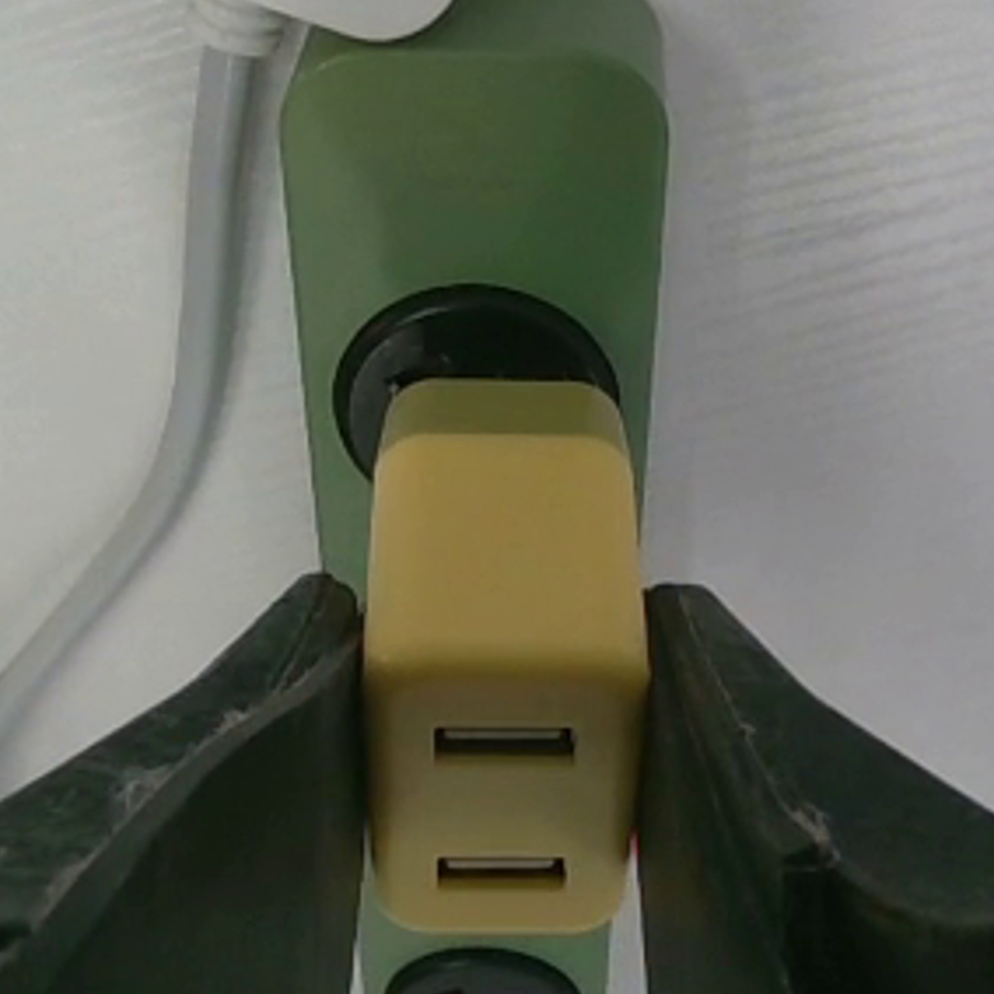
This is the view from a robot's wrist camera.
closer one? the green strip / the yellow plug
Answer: yellow plug
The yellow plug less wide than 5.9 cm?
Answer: Yep.
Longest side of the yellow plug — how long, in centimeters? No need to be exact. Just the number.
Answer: 6
